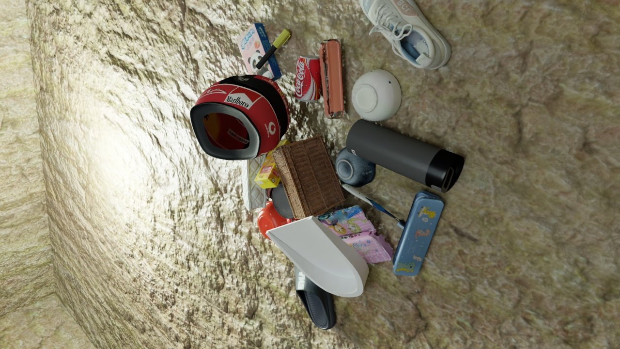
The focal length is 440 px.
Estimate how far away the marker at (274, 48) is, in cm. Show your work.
Opposite edges: (289, 30), (256, 68)
True size parallel to the image plane ~ 12.8 cm
Apparent size = sqrt((289 - 256)**2 + (68 - 30)**2) = 50 px
Distance = focal length * true size / apparent size = 440 * 12.8 / 50 = 112.6 cm
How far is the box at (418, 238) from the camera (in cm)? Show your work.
Opposite edges: (432, 193), (403, 275)
True size parallel to the image plane ~ 19.5 cm
Apparent size = sqrt((432 - 403)**2 + (275 - 193)**2) = 87 px
Distance = focal length * true size / apparent size = 440 * 19.5 / 87 = 98.6 cm
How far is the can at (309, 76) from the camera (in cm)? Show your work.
Opposite edges: (307, 56), (307, 102)
True size parallel to the image plane ~ 11.1 cm
Apparent size = 102 - 56 = 46 px
Distance = focal length * true size / apparent size = 440 * 11.1 / 46 = 106.2 cm
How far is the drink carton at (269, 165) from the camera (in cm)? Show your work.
Opposite edges: (287, 139), (262, 188)
True size parallel to the image plane ~ 14.6 cm
Apparent size = sqrt((287 - 262)**2 + (188 - 139)**2) = 55 px
Distance = focal length * true size / apparent size = 440 * 14.6 / 55 = 116.8 cm
